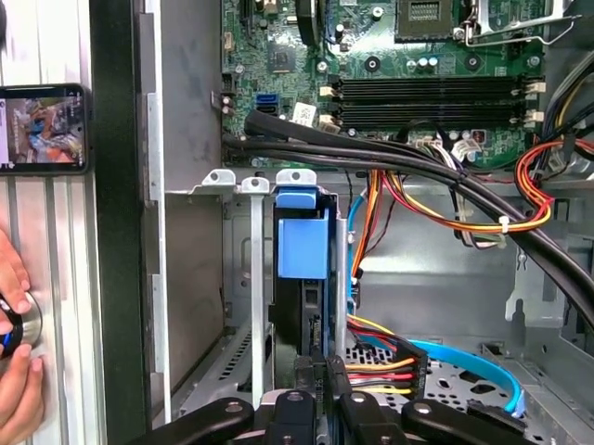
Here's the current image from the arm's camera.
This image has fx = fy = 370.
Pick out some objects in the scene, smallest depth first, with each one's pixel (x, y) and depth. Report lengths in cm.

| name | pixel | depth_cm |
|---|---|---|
| black cable bundle | [321, 147] | 22.5 |
| black RAM slot | [490, 116] | 27.4 |
| black RAM slot | [426, 90] | 27.8 |
| green motherboard | [264, 51] | 29.2 |
| black smartphone | [44, 129] | 32.6 |

